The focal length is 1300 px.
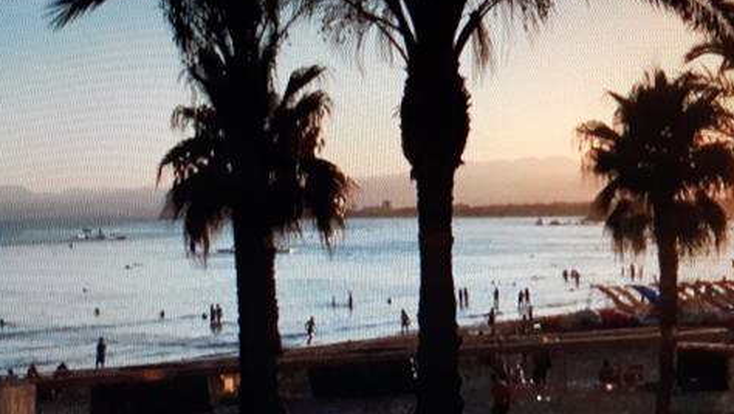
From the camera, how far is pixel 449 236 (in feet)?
24.6

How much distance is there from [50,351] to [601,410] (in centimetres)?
4095

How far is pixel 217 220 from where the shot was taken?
27552 millimetres

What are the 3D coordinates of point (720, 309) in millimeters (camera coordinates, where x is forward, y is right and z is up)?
(62099, 17068, -4930)

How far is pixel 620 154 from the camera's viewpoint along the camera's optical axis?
960 inches

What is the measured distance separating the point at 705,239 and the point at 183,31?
47.9 ft

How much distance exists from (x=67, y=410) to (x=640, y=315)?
25545 mm

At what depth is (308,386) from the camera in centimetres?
3900

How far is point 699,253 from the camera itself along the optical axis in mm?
25805

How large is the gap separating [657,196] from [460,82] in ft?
55.5

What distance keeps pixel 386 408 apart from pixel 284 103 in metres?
13.3

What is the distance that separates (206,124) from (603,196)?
789 cm

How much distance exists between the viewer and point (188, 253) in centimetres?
2954

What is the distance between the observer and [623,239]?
87.6 ft

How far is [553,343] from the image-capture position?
30.9 meters

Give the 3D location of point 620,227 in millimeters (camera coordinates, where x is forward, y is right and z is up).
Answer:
(26382, 5170, -413)

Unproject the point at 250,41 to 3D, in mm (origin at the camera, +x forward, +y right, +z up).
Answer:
(13452, -1203, 1704)

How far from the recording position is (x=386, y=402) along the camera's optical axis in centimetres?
3589
